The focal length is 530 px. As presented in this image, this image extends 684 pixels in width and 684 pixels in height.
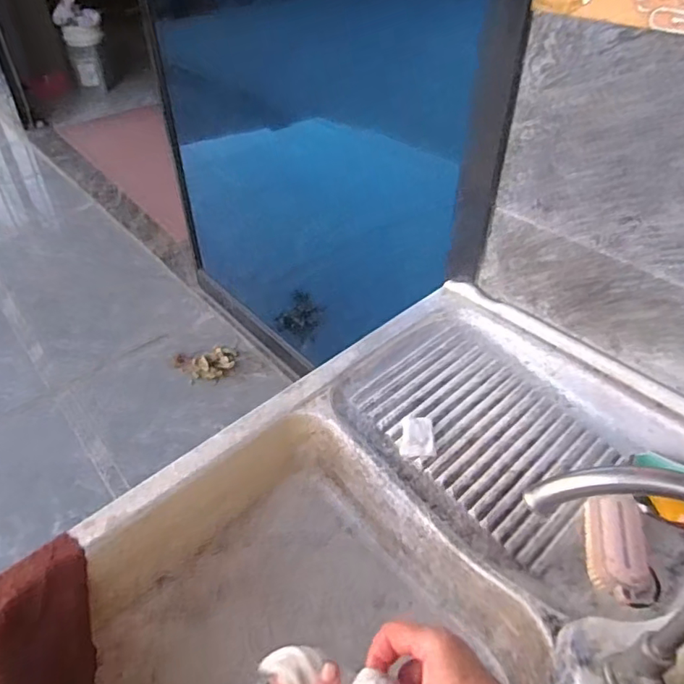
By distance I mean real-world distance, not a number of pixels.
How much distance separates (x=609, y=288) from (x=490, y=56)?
365mm

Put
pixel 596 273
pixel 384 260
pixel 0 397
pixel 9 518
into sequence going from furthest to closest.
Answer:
pixel 384 260, pixel 0 397, pixel 9 518, pixel 596 273

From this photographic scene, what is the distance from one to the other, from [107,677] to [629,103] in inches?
36.78

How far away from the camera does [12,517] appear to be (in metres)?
1.40

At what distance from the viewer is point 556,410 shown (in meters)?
0.82

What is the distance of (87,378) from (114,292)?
439 mm

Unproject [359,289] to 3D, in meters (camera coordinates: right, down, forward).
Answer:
(0.065, -0.212, 2.081)

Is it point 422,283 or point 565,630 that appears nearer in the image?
point 565,630

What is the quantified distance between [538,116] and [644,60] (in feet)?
0.46

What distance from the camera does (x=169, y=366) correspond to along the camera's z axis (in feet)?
5.78

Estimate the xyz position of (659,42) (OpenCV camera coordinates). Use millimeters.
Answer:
(349, -331, 580)

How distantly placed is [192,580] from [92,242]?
6.288ft

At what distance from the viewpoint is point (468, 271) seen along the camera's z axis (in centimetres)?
93.1

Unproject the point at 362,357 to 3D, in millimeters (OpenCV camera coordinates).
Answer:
(30, 23, 840)

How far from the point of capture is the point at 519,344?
2.873ft

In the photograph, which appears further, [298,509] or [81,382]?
[81,382]

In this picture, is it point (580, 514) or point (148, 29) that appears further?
point (148, 29)

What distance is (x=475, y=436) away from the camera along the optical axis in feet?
2.54

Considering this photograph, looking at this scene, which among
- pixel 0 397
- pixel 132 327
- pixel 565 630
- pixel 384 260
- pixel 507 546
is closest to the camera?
pixel 565 630

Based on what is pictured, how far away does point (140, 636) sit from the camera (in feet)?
2.27

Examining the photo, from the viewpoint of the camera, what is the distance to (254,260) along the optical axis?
1.99 meters

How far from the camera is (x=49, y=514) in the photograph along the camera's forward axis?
140.7 centimetres

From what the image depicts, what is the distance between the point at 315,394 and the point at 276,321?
1.14m
